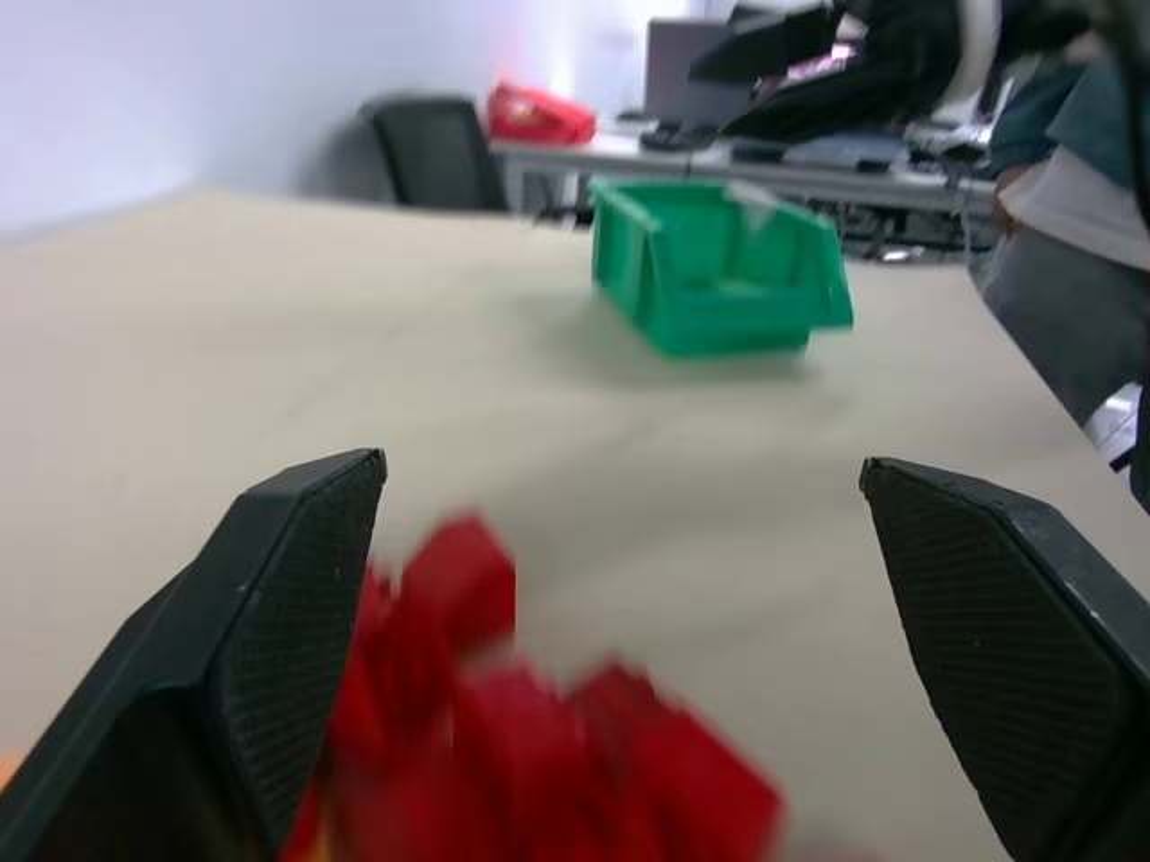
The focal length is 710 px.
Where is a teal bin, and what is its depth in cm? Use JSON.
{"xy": [716, 273], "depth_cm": 59.0}
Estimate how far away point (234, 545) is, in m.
0.067
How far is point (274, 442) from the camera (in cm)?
32.4
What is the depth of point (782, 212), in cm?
51.3
